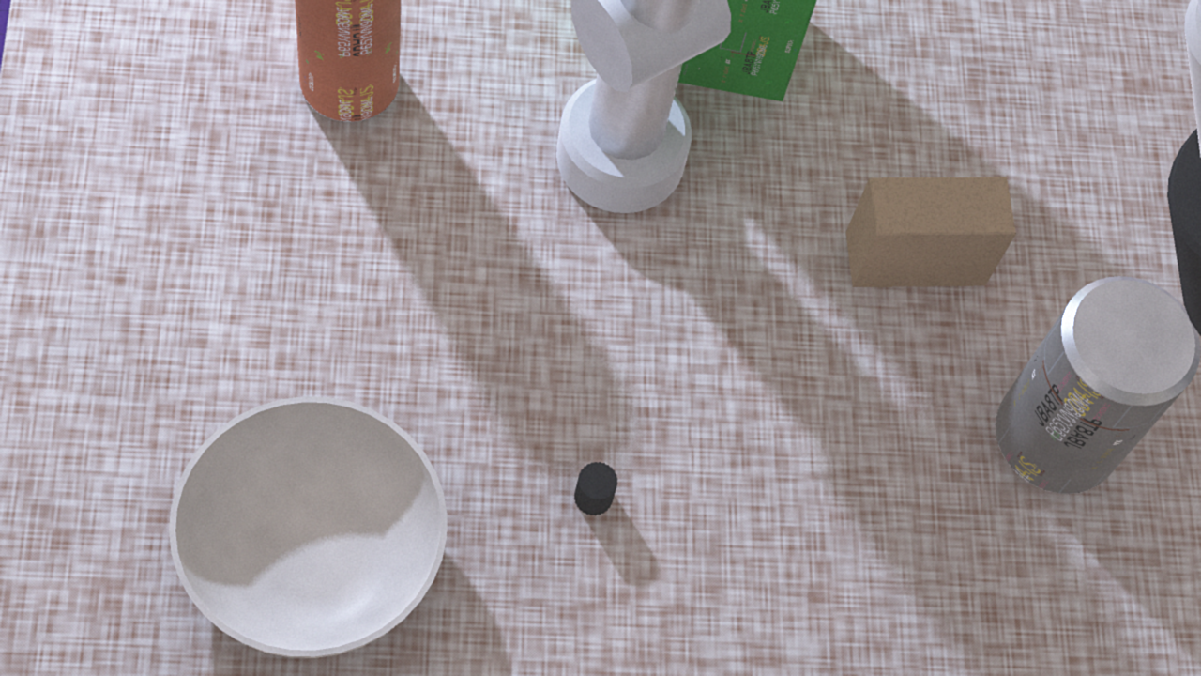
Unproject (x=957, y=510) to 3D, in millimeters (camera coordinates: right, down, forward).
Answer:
(180, 87, 1054)

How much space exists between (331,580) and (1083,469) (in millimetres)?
370

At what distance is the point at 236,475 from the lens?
3.310 ft

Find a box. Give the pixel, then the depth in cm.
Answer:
(929, 231), 105.1 cm

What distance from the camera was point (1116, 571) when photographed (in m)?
1.05

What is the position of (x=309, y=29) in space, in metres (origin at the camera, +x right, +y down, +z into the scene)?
(-0.145, -0.153, 1.043)

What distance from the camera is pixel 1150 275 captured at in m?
1.12

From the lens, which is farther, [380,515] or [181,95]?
[181,95]

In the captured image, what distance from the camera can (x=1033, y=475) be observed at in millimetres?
1051

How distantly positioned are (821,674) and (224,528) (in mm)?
295

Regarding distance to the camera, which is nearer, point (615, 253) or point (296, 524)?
point (296, 524)

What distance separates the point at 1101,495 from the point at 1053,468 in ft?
0.15

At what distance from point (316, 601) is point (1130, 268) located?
1.533ft

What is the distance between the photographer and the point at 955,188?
41.87 inches

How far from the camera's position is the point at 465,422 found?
1048 mm

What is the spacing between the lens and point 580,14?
0.99 meters

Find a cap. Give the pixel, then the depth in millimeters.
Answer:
(596, 488), 1015 millimeters

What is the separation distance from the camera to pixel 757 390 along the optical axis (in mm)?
1071
